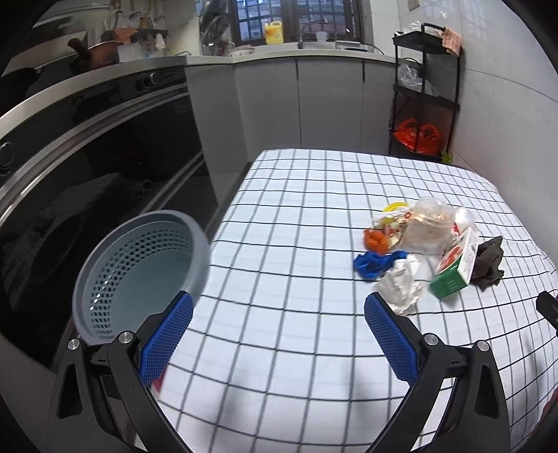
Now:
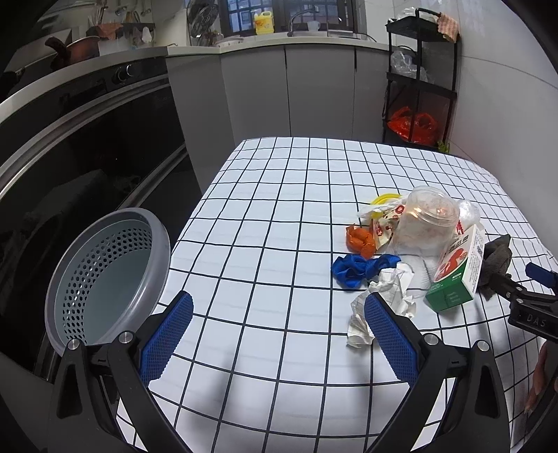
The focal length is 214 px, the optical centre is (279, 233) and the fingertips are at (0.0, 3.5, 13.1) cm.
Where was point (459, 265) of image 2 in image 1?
[456, 259]
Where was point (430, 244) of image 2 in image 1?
[432, 244]
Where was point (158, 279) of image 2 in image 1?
[201, 274]
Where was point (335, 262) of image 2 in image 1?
[356, 258]
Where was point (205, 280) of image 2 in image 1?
[246, 274]
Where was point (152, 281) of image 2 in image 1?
[197, 275]
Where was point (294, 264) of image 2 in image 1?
[322, 260]
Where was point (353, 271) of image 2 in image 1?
[372, 265]
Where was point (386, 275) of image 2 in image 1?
[399, 264]
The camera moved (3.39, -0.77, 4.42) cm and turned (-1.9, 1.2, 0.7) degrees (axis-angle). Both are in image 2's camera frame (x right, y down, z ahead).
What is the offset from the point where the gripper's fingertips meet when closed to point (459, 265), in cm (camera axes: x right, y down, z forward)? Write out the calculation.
In image 1: (456, 259)
Lens distortion: large, but it mostly cancels out here
With the camera's turn undone = (456, 259) rotated by (1.9, -1.2, -0.7) degrees = (448, 249)
Shift in y = 249 - 265 = -16 px
Pixels from centre = 249 - 233 = 16 px
Depth = (focal length * move down - pixels from centre * move ahead) / shift = (214 * (-0.77) - 16 * 4.42) / (-16) = (-164.78 - 70.72) / (-16) = -235.5 / (-16) = 14.7 cm
Right of the camera ≈ 17.0 cm
Down from the camera ≈ 3.1 cm
From the fingertips = (right, down, depth) - fingertips = (17.0, 3.1, 14.7) - (0.0, 3.5, 13.1) = (17.0, -0.4, 1.6) cm
Is that point where the fingertips would close? no
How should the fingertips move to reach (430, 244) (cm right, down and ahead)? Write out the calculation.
In image 1: (432, 244)
Lens distortion: too large to triangulate
Depth by eye ≈ 18.7 cm
Right of the camera ≈ 16.2 cm
Down from the camera ≈ 1.2 cm
From the fingertips = (right, down, depth) - fingertips = (16.2, 1.2, 18.7) - (0.0, 3.5, 13.1) = (16.2, -2.3, 5.6) cm
Is that point where the fingertips would close? no
